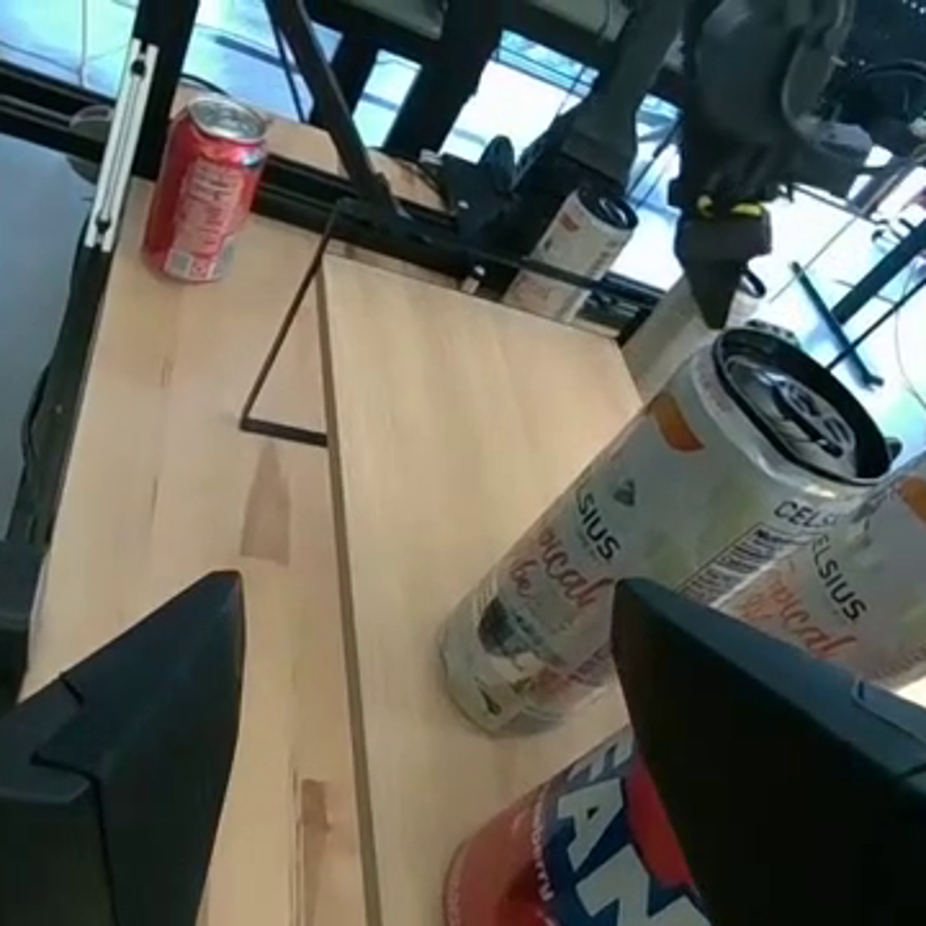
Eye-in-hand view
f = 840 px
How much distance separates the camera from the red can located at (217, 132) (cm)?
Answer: 53.9 cm
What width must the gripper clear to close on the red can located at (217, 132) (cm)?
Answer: 6.2 cm
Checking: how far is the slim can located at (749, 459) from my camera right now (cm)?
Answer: 20.0 cm
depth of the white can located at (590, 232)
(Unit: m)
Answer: 0.626 m
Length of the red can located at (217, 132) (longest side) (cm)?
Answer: 12.6 cm
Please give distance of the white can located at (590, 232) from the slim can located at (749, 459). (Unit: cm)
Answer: 46.6 cm
